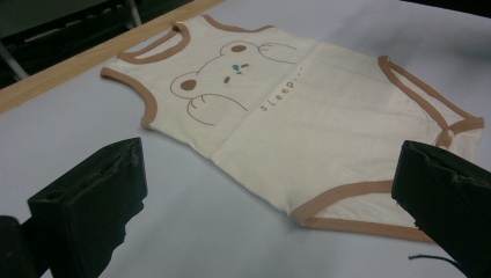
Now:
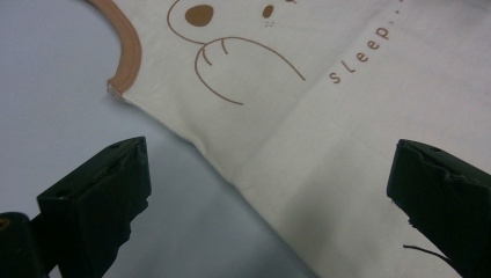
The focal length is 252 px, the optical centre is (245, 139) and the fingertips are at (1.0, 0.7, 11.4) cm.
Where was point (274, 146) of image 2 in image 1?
[231, 141]
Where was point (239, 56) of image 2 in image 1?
[211, 102]
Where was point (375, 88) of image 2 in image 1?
[286, 111]
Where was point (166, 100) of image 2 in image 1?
[172, 125]
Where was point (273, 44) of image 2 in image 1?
[230, 95]
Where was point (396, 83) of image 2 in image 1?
[297, 108]
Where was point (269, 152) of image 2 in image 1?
[228, 144]
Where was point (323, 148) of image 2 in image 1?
[257, 140]
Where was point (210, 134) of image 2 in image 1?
[197, 139]
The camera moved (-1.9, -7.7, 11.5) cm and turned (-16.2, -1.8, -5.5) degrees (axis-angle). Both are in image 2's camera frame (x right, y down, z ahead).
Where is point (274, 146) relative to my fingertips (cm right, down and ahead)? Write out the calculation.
In image 1: (231, 141)
Lens distortion: small
Without the rotation = (231, 141) rotated by (16.2, 1.8, 5.5) degrees = (242, 67)
Parallax in y = 67 - 146 = -79 px
Pixels from centre = 67 - 139 = -72 px
Depth = (focal length · move down - pixels from centre · move ahead) / parallax = (252 · (-7.7) - (-72) · 11.5) / (-79) = (-1940.4 - (-828)) / (-79) = -1112.4 / (-79) = 14.1 cm
Right of the camera = (x - centre x) · depth / focal length = (274 - 245) · 14.1 / 252 = 1.6 cm
Down from the camera = (y - centre y) · depth / focal length = (146 - 139) · 14.1 / 252 = 0.4 cm
Offset = (right, down, depth) - fingertips = (1.6, 0.4, 14.1) - (1.0, 0.7, 11.4) = (0.6, -0.3, 2.7) cm
Between the fingers? no
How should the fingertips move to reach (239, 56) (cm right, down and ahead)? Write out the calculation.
In image 1: (211, 102)
Lens distortion: small
Without the rotation = (211, 102) rotated by (16.2, 1.8, 5.5) degrees = (224, 21)
Parallax in y = 21 - 56 = -35 px
Pixels from centre = 21 - 139 = -118 px
Depth = (focal length · move down - pixels from centre · move ahead) / parallax = (252 · (-7.7) - (-118) · 11.5) / (-35) = (-1940.4 - (-1357)) / (-35) = -583.4 / (-35) = 16.7 cm
Right of the camera = (x - centre x) · depth / focal length = (239 - 245) · 16.7 / 252 = -0.4 cm
Down from the camera = (y - centre y) · depth / focal length = (56 - 139) · 16.7 / 252 = -5.5 cm
Offset = (right, down, depth) - fingertips = (-0.4, -5.5, 16.7) - (1.0, 0.7, 11.4) = (-1.4, -6.2, 5.3) cm
Between the fingers? no
